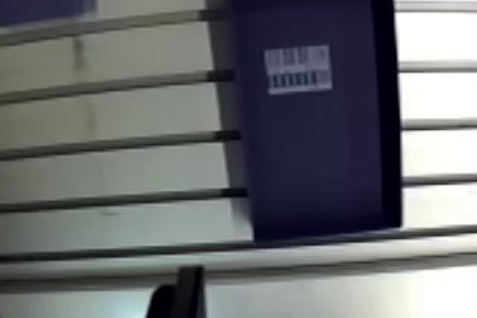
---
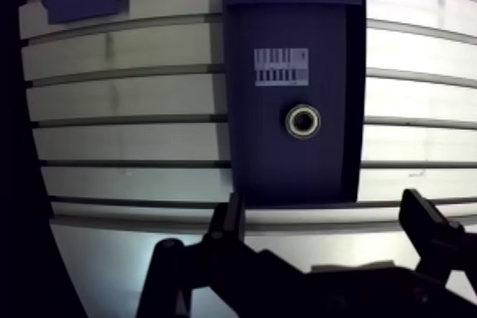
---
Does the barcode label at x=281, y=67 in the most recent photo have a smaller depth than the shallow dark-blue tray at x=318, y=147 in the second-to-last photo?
yes
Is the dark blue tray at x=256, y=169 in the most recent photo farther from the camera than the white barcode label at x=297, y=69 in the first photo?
no
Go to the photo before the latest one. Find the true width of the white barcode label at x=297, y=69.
3.6 cm
